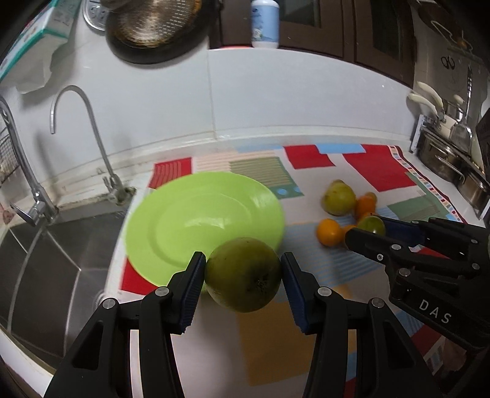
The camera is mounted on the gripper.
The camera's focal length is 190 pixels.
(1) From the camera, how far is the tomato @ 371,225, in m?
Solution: ~0.143 metres
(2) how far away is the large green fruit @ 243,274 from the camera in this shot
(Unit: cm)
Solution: ~9.8 centimetres
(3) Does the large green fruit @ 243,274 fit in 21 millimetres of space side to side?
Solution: no
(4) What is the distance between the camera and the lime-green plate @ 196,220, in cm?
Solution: ~26.4 centimetres
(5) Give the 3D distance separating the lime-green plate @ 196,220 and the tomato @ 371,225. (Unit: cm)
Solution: ~22.0 centimetres
